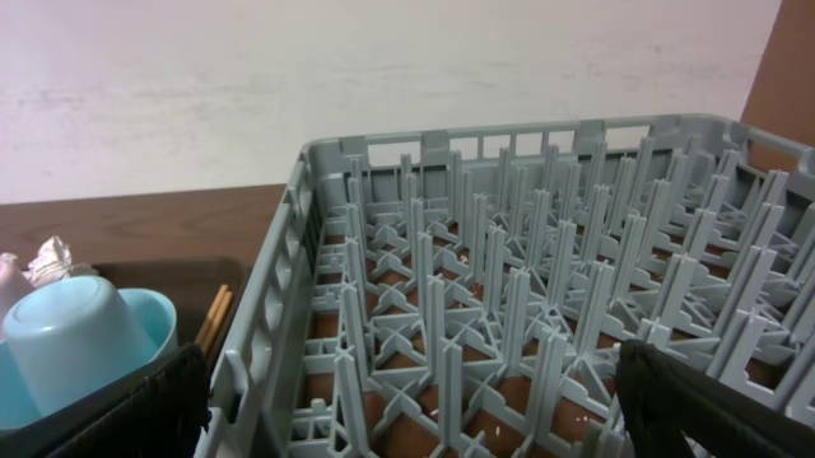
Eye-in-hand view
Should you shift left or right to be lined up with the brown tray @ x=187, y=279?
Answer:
Should be left.
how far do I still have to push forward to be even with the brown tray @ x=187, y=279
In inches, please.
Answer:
11 inches along the approach axis.
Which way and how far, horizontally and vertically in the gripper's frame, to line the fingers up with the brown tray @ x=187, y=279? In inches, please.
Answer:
Move the gripper 9 inches to the left and 6 inches down.
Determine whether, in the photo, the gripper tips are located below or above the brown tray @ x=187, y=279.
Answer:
In the photo, the gripper tips are below the brown tray @ x=187, y=279.
